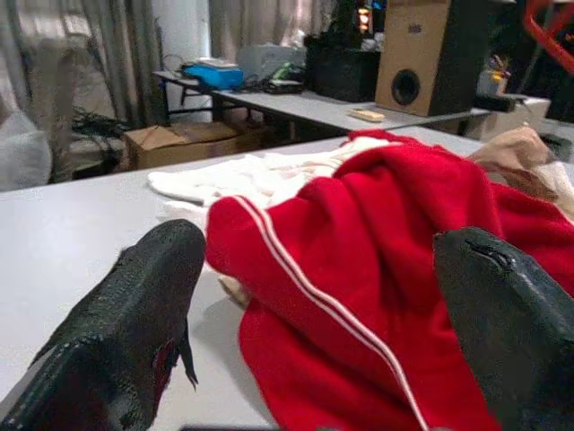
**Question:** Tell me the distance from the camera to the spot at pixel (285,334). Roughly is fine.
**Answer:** approximately 23 cm

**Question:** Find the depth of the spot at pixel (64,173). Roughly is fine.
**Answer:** approximately 111 cm

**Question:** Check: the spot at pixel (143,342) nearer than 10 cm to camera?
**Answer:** yes

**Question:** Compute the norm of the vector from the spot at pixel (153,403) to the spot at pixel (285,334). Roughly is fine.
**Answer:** approximately 16 cm

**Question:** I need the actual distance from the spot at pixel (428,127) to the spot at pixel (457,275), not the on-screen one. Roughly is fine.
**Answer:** approximately 109 cm

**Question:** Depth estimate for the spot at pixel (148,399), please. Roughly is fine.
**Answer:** approximately 7 cm

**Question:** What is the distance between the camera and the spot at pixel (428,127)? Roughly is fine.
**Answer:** approximately 108 cm

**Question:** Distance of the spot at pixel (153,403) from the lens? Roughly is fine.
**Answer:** approximately 7 cm

